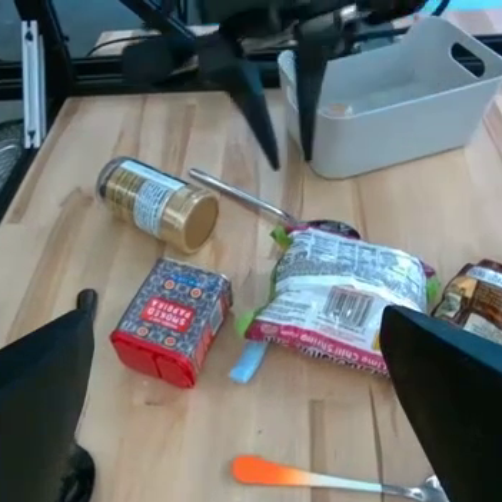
[request] Suppose you stand behind the camera facing the same way. Which shoulder, right or left, is the red ramen packet at x=342, y=276 farther from?
[reply] left
[request] If this photo were printed as a transparency, would the red ramen packet at x=342, y=276 appear on the left or right when viewed face-up?
[reply] right
